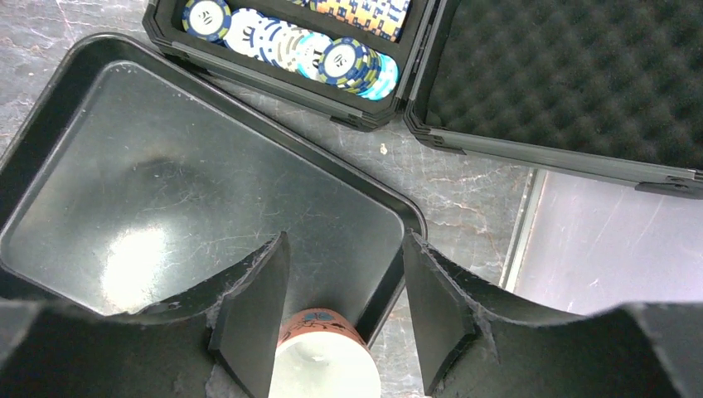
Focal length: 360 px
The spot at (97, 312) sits 31.4 cm from the camera.
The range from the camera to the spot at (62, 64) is 28.9 cm.
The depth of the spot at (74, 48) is 29.0 cm.
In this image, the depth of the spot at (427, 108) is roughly 29.5 cm.
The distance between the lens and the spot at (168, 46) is 27.5 cm.
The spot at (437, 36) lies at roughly 29.4 cm from the camera.
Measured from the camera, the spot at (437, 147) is 30.0 cm away.
